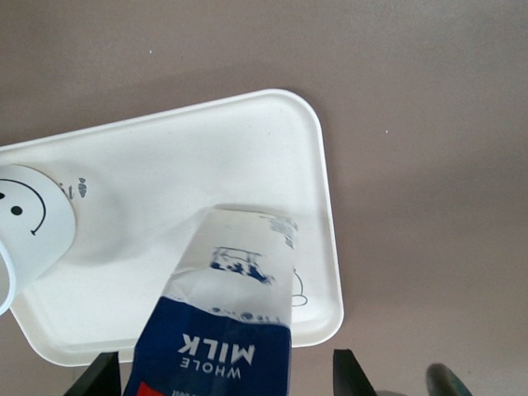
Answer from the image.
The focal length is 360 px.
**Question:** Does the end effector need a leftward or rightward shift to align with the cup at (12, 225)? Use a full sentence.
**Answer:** With respect to the fingers, the cup at (12, 225) is located on the left.

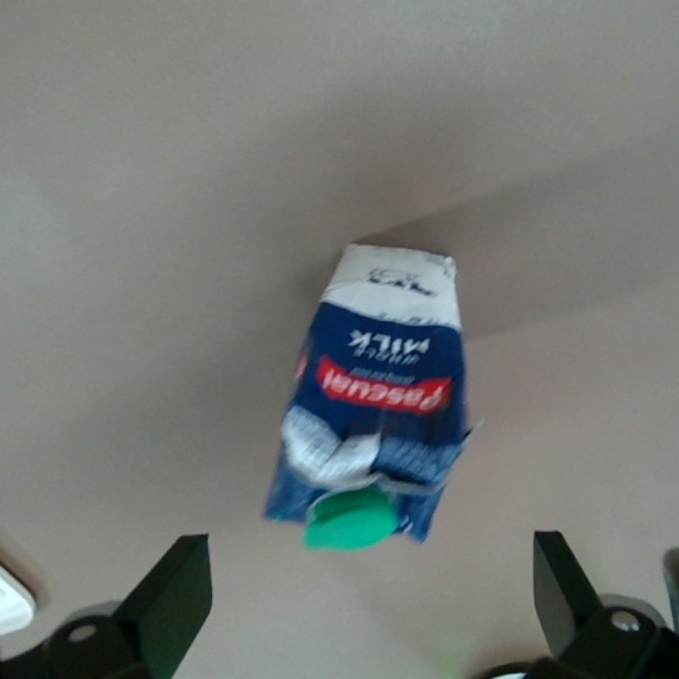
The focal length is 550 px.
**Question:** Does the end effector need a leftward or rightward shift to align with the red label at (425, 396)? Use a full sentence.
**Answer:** With respect to the fingers, the red label at (425, 396) is located on the right.

